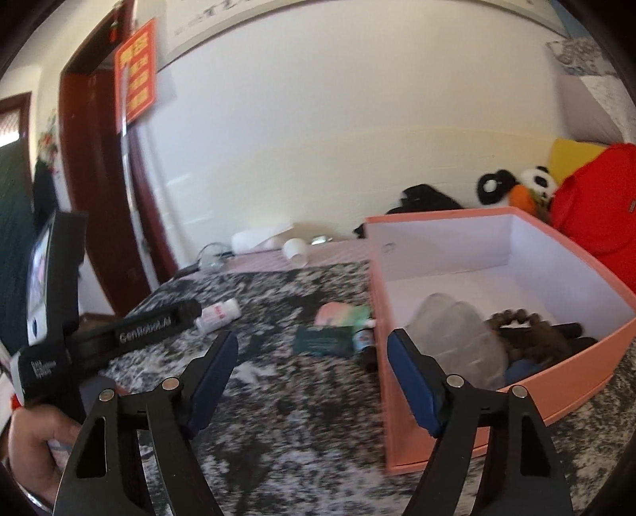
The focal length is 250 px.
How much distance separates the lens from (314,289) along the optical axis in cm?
46.0

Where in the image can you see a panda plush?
(536, 183)

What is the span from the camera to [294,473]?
6.60 inches

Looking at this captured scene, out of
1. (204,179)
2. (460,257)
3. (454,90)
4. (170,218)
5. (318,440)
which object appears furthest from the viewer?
(170,218)

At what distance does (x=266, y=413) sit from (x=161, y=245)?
0.958 meters

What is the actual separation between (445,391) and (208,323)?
39.2cm

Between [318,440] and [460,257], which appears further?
[460,257]

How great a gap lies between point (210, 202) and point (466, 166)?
83.4 cm

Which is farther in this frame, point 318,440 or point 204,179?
point 204,179

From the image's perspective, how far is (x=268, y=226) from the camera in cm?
71.2

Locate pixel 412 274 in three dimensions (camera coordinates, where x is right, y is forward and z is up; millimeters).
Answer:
(180, 412, -7)

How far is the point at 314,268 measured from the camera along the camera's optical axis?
1.753 ft

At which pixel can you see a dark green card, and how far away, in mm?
(322,341), 331 mm

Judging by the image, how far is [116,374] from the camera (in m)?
0.307

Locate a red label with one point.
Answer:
[219,313]

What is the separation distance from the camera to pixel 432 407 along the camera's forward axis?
0.062m

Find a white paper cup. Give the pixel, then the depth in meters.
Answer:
(296, 249), 0.557 meters

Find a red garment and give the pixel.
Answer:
[596,206]

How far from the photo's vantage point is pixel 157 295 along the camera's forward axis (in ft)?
1.925

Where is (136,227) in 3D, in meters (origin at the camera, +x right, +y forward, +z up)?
(-0.712, 0.788, 0.172)

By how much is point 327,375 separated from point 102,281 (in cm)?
188.6

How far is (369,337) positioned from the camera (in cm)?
30.2

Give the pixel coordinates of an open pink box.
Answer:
[564,392]
